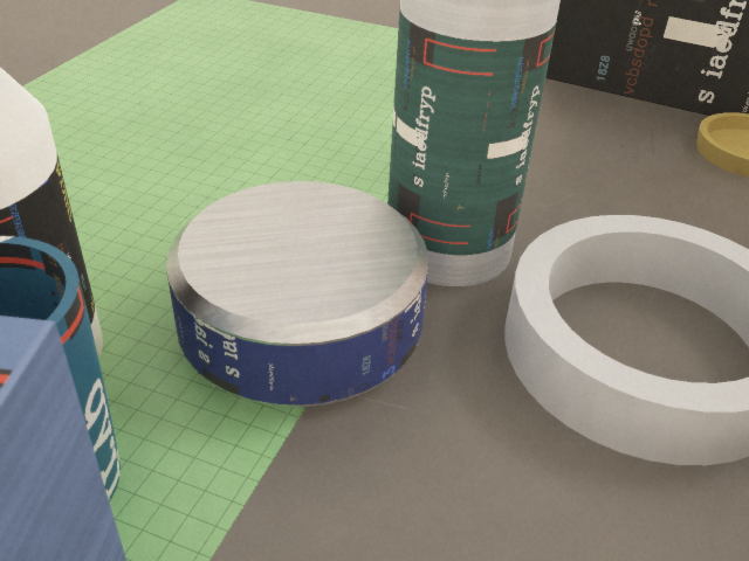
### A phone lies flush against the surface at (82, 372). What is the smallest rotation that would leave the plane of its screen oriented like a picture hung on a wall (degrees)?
About 1°.

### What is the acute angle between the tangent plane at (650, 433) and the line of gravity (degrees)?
About 0°.

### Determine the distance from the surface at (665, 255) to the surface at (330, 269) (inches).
About 5.1 in.

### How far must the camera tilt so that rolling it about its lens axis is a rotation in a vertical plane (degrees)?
About 39°.

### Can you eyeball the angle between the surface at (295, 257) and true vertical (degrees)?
About 90°.

